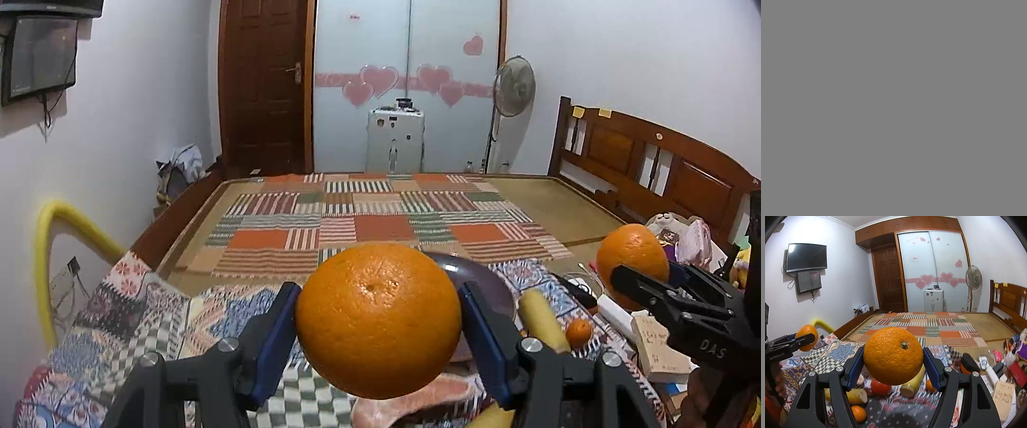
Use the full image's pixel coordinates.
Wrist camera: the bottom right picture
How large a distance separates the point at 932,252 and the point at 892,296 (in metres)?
1.637

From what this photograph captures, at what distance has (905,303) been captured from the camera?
2.167 meters

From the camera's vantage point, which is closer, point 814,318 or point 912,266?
point 814,318

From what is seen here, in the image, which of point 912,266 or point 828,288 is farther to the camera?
point 912,266

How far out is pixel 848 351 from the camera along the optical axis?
1.273 feet

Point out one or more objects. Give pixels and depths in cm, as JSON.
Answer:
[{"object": "red tomato", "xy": [880, 387], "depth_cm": 18.3}]

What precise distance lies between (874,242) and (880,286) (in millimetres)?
1341

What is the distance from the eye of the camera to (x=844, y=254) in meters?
1.565

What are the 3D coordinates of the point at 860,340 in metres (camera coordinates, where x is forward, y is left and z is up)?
(0.854, 0.284, -0.145)

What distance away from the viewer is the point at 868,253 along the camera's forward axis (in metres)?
2.463

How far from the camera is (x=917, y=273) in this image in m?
1.880

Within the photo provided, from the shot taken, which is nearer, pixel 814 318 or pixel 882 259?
pixel 814 318

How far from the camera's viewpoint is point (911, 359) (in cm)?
8.6

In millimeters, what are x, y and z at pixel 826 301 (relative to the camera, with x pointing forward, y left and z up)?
(1343, 1051, 357)

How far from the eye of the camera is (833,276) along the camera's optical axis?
55.07 inches

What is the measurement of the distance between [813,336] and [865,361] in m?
0.141

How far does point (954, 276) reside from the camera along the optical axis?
1647mm

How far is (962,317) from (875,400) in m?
1.234
